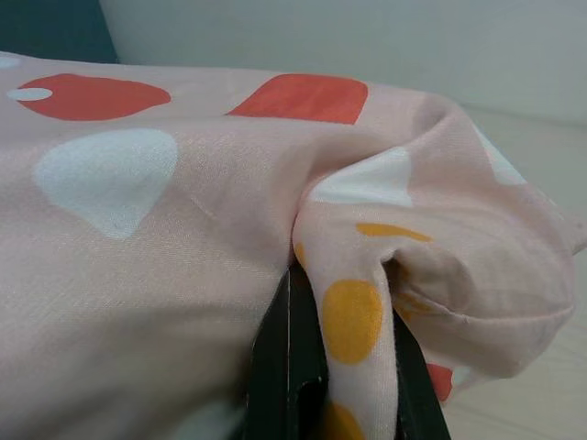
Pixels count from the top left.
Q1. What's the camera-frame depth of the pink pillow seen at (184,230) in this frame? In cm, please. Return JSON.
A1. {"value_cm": 8.3}

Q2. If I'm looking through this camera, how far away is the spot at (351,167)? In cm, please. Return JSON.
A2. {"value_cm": 10.5}

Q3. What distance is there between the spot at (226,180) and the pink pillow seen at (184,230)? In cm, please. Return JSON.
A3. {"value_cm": 1.5}

